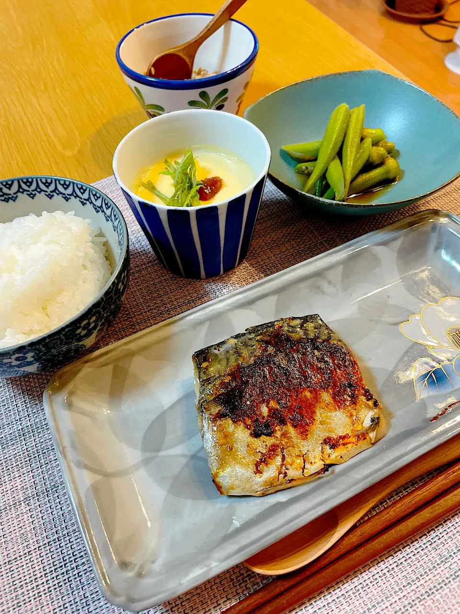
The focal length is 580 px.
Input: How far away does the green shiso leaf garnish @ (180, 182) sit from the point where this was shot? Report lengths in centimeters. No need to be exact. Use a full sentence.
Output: The depth of the green shiso leaf garnish @ (180, 182) is 34cm.
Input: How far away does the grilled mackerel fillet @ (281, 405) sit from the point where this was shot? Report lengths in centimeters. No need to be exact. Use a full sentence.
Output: The depth of the grilled mackerel fillet @ (281, 405) is 29cm.
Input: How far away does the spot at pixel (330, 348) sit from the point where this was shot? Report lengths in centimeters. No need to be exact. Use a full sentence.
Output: The depth of the spot at pixel (330, 348) is 31cm.
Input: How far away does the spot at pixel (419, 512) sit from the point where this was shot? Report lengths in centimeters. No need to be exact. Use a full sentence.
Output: The depth of the spot at pixel (419, 512) is 28cm.
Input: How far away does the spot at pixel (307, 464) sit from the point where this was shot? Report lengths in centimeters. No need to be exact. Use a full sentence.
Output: The depth of the spot at pixel (307, 464) is 28cm.
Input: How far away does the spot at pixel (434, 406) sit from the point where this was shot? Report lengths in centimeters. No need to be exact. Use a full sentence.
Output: The depth of the spot at pixel (434, 406) is 31cm.
